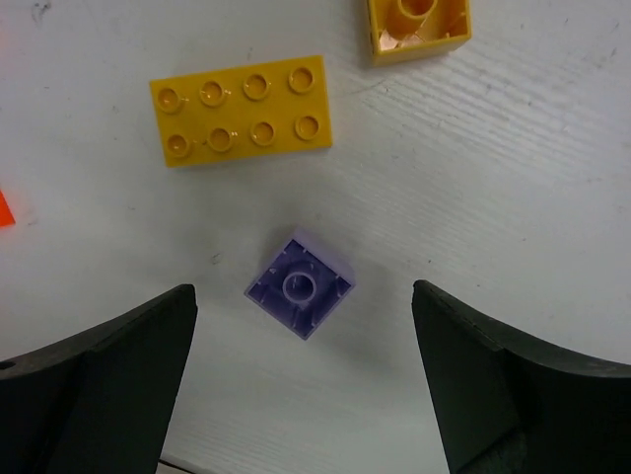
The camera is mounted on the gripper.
From one end to the other, the orange-yellow lego at (261, 109) is roughly 6.3 centimeters.
The estimated width of the orange-yellow lego at (261, 109) is 3.0 centimeters.
